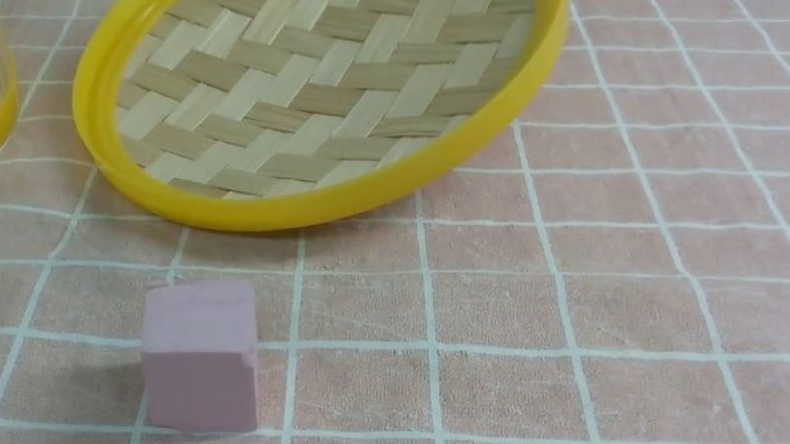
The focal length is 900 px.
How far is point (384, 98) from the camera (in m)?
0.396
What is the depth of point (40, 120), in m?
0.444
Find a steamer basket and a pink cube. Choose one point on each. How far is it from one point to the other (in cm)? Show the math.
Steamer basket: pixel (289, 92), depth ~ 42.3 cm
Pink cube: pixel (201, 316), depth ~ 27.8 cm
Offset across the image ~ 11.3 cm
Depth offset = 42.3 - 27.8 = 14.5 cm
Distance = sqrt(offset across the image**2 + depth offset**2) = sqrt(11.3**2 + 14.5**2) = 18.4 cm
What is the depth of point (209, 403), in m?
0.281
